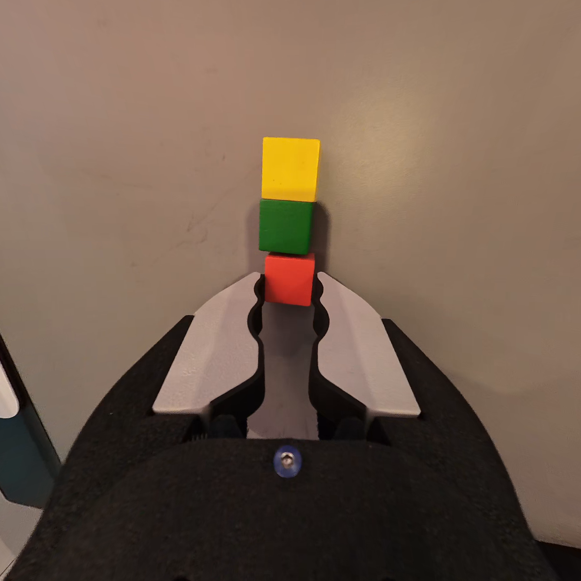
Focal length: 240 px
| 3D dist the worktop @ 126,157 to the green cube @ 285,227 (cm) | 10.8 |
| estimated 3D distance, the surface at 552,94 to the yellow cube @ 290,169 (cm) | 11.8 |
| nearest to cam (the green cube @ 285,227|the surface at 31,191) | green cube @ 285,227 |
| camera range to the yellow cube @ 290,169 (cm) | 10.8 |
| farther one between the surface at 99,374 and the red cube @ 289,280 | surface at 99,374 |
